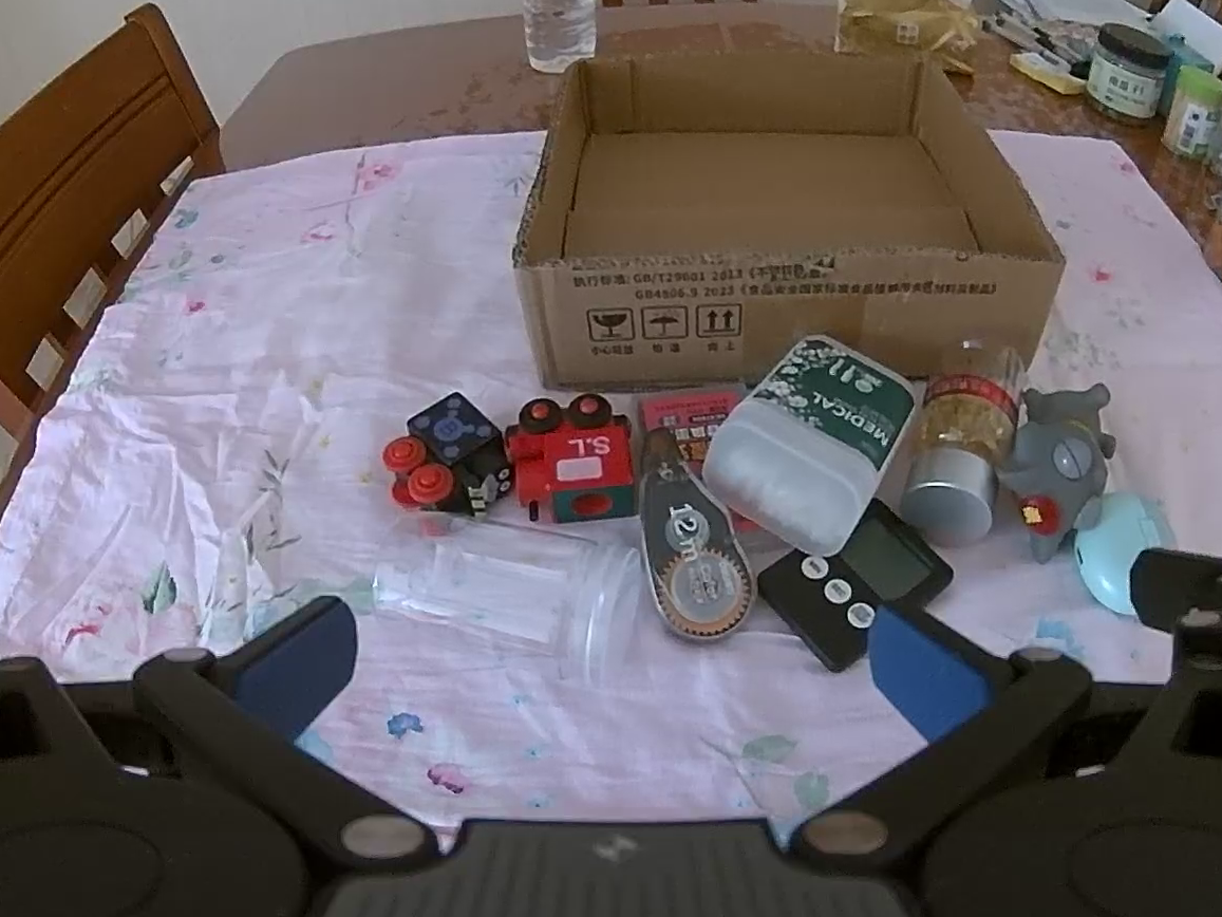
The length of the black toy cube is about 52mm.
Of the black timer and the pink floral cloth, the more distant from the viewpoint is the pink floral cloth.
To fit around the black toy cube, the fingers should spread 28mm.
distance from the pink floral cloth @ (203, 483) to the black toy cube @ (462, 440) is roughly 140mm
